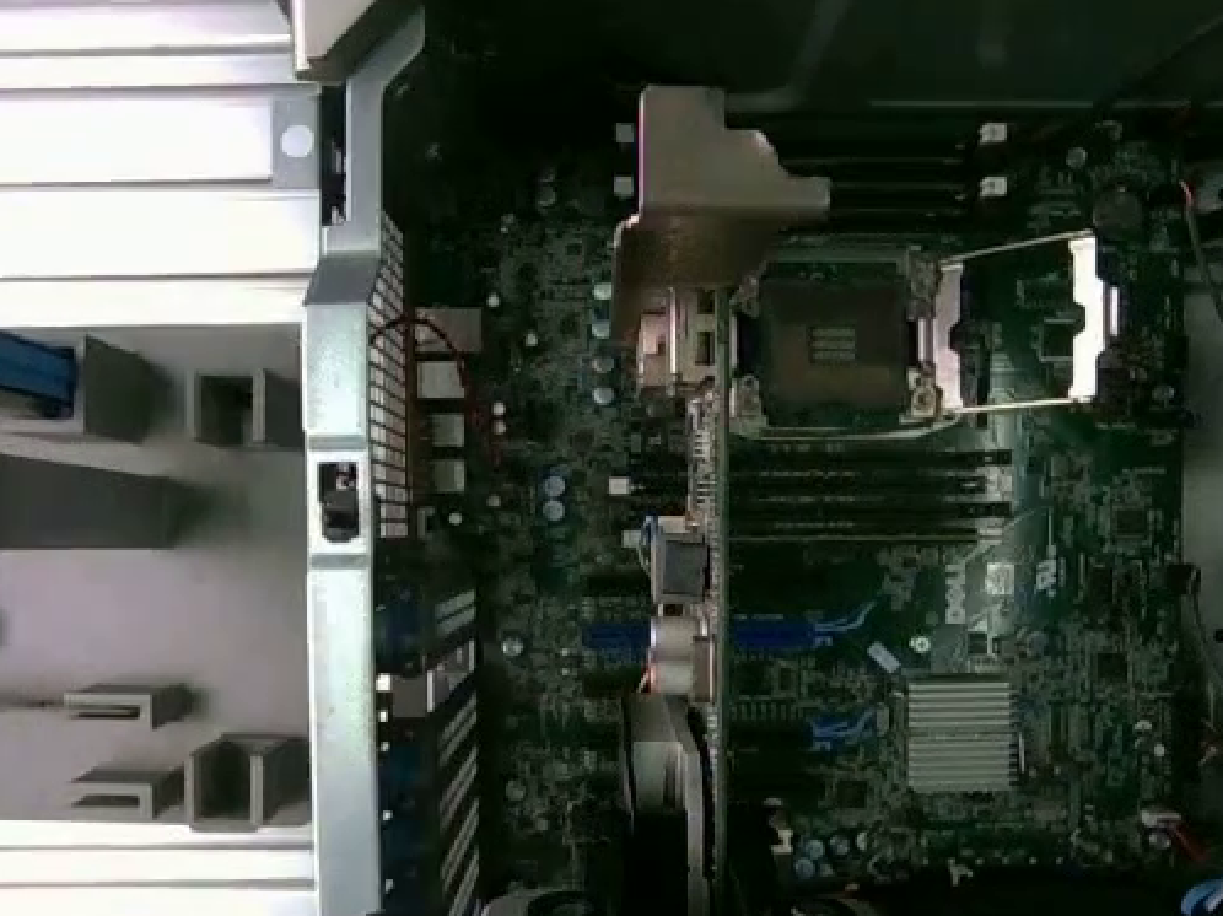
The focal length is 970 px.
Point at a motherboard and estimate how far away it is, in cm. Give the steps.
Position in the image: (951, 563)
Endpoints: (467, 525), (1179, 493)
Span in the image = √((1179 − 467)² + (525 − 493)²) = 713 px
Actual span ≈ 28.9 cm
Depth = focal length × actual span ÷ span in the image = 970 × 28.9 ÷ 713 = 39.3 cm
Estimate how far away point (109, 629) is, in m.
0.408
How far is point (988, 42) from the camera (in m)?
0.332
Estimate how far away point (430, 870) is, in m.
0.287
